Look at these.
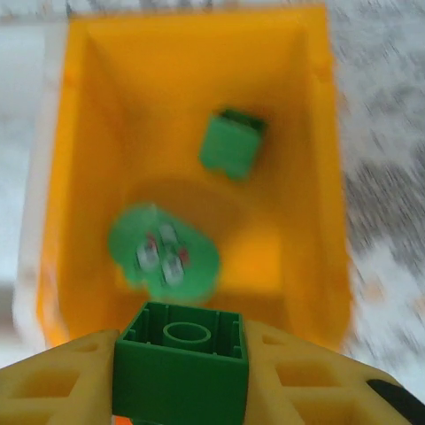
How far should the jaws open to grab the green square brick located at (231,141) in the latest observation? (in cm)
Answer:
3.1
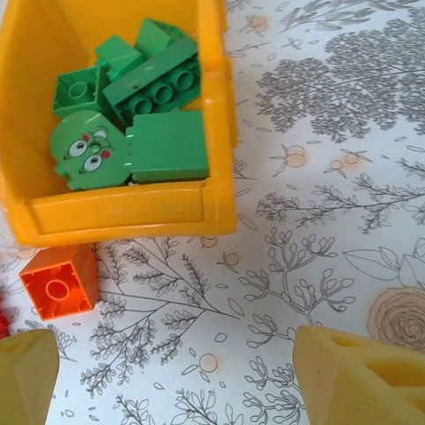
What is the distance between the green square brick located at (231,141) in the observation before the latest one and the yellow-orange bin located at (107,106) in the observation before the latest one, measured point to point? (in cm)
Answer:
7.0
